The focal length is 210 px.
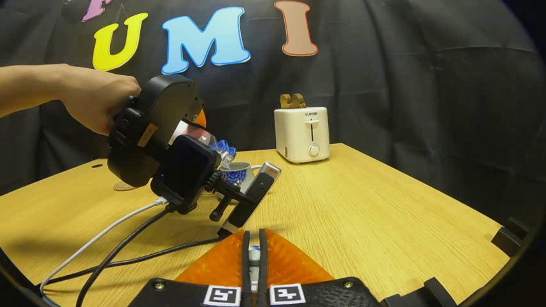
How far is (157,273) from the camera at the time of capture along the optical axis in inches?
6.36

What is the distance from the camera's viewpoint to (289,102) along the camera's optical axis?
0.601 m

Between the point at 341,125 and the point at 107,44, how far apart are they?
1.126 m

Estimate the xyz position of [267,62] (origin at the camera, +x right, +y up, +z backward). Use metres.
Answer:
(-0.015, 0.385, -0.693)

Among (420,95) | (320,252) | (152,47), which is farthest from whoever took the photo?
(152,47)

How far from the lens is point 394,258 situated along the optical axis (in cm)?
16.5

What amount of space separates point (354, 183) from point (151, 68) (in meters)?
0.826

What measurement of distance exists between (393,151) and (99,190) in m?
0.949

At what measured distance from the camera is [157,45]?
0.615m

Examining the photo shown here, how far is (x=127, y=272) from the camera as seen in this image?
148 millimetres

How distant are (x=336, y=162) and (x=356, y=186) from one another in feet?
0.584

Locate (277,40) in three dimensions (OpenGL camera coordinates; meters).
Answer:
(0.028, 0.495, -0.676)

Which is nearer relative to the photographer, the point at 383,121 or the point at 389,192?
the point at 389,192

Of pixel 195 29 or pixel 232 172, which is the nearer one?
pixel 232 172

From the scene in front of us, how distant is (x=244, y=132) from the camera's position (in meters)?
0.746

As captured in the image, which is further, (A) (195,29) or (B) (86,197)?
(A) (195,29)

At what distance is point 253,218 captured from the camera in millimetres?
298

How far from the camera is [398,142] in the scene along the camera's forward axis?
0.639 m

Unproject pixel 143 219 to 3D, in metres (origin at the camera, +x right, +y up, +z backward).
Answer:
(-0.217, -0.132, -0.278)

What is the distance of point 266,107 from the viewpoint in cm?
73.2

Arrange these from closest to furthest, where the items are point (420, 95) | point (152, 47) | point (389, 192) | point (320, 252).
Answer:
point (320, 252) < point (389, 192) < point (420, 95) < point (152, 47)

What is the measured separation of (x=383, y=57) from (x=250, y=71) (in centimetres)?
53.3

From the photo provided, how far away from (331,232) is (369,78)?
69.2 cm
